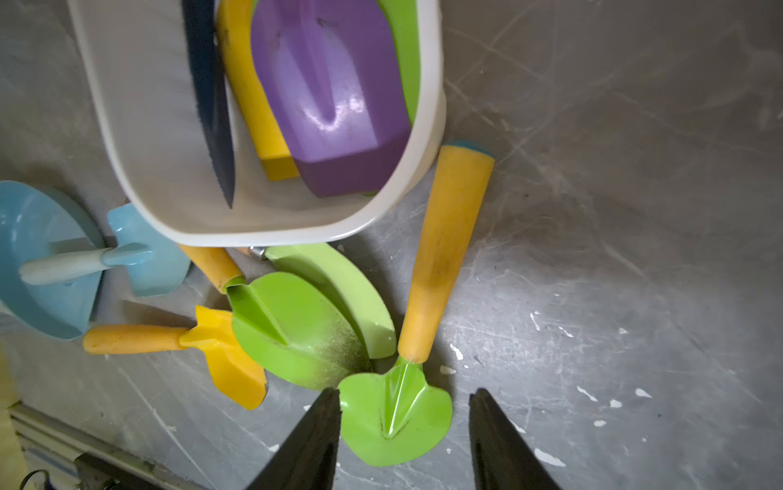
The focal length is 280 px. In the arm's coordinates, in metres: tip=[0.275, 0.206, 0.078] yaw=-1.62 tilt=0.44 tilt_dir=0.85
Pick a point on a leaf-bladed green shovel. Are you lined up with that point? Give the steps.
Leaf-bladed green shovel: at (440, 254)
Going straight down, the gripper lands at: (434, 335)
Error right in the image: about 0.002 m
Error up in the image: about 0.040 m
Image right, in the arm's axes = (cos(yaw), sin(yaw)) = (cos(-1.62), sin(-1.62)) = (-0.049, -0.999)
Image up, in the arm's axes = (-sin(yaw), cos(yaw)) = (0.999, -0.049)
Move = error right * image right + error up * image up = 0.002 * (-0.049, -0.999) + 0.040 * (0.999, -0.049) = (0.040, -0.004) m
Goal = tip + move = (0.275, 0.206) + (0.040, -0.004) = (0.315, 0.202) m
Length of the move = sqrt(0.040^2 + (-0.004)^2) = 0.040 m
Lined up (within 0.02 m)? 0.040 >= 0.02, so no
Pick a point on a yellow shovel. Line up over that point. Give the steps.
Yellow shovel: at (221, 351)
Going straight down, the gripper lands at: (434, 335)
Error right in the image: about -0.184 m
Error up in the image: about -0.057 m
Image right, in the arm's axes = (cos(yaw), sin(yaw)) = (cos(-1.62), sin(-1.62)) = (-0.049, -0.999)
Image up, in the arm's axes = (-sin(yaw), cos(yaw)) = (0.999, -0.049)
Move = error right * image right + error up * image up = -0.184 * (-0.049, -0.999) + (-0.057) * (0.999, -0.049) = (-0.048, 0.187) m
Goal = tip + move = (0.275, 0.206) + (-0.048, 0.187) = (0.227, 0.393) m
Length of the move = sqrt((-0.048)^2 + 0.187^2) = 0.193 m
Already lined up (within 0.02 m)? 0.193 >= 0.02, so no
